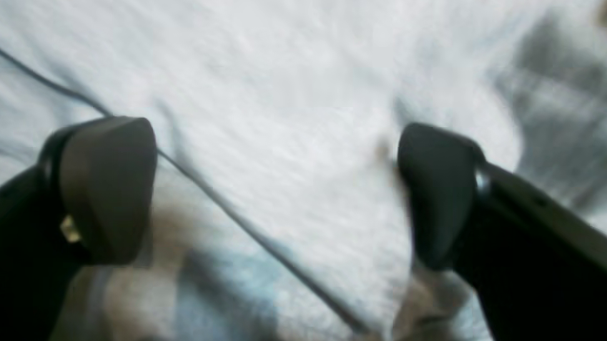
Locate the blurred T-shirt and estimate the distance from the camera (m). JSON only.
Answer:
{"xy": [279, 73], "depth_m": 0.131}

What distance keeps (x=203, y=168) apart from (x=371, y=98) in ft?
0.224

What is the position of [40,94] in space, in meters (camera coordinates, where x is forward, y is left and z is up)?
(0.119, 0.098, 0.028)

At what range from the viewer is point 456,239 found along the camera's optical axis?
0.249ft

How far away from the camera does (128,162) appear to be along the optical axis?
78 mm

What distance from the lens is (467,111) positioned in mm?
118

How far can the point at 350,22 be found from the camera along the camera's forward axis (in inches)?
5.22

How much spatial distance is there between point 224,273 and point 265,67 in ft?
0.261

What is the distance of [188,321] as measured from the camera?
12.4 cm

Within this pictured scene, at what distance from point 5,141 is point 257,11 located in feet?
0.321

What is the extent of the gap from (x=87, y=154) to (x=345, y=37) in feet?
0.336

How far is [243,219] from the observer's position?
124 millimetres

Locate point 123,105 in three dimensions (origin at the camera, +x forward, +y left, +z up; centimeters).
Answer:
(12.3, 6.8, 2.4)

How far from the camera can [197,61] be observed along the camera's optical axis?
12.7cm

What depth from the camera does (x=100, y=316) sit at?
0.122m
